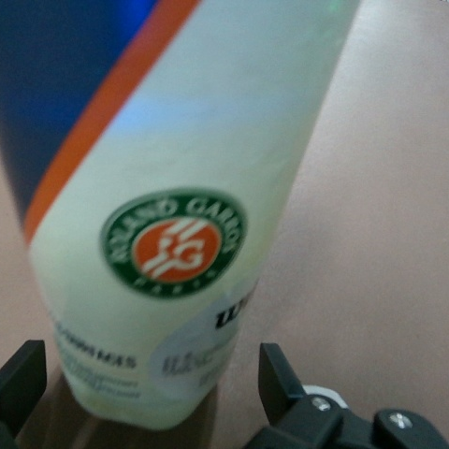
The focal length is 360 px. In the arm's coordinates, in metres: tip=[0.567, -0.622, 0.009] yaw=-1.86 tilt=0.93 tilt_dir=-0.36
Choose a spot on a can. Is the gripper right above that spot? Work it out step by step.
Can: pixel (164, 206)
Where the gripper would land: (152, 375)
Error right in the image: about 0.000 m
Error up in the image: about -0.034 m (measured in the arm's xy plane; from this camera angle, the point appears above the landing spot)
Image right, in the arm's axes = (cos(yaw), sin(yaw)) = (cos(-1.86), sin(-1.86)) = (-0.285, -0.958)
Image up, in the arm's axes = (-sin(yaw), cos(yaw)) = (0.958, -0.285)
Move = error right * image right + error up * image up = 0.000 * (-0.285, -0.958) + (-0.034) * (0.958, -0.285) = (-0.033, 0.010) m
Goal = tip + move = (0.567, -0.622) + (-0.033, 0.010) = (0.534, -0.612) m
Distance to move = sqrt((-0.033)^2 + 0.010^2) = 0.034 m
Lined up (within 0.02 m)? 0.034 >= 0.02, so no
